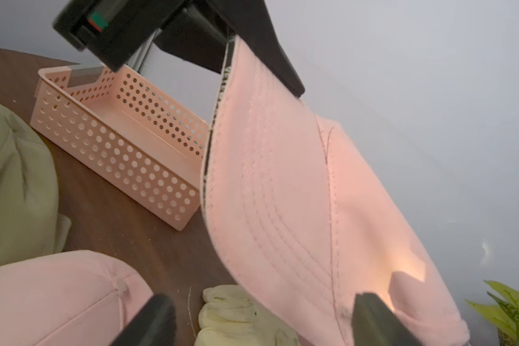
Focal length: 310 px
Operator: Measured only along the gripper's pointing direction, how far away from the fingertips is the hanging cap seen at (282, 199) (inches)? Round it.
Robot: 2
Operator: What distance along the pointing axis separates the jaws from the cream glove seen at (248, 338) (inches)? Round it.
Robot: 7
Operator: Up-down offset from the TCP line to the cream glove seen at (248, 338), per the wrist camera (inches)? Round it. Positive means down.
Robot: 12
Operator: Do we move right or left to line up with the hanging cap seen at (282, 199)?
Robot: right
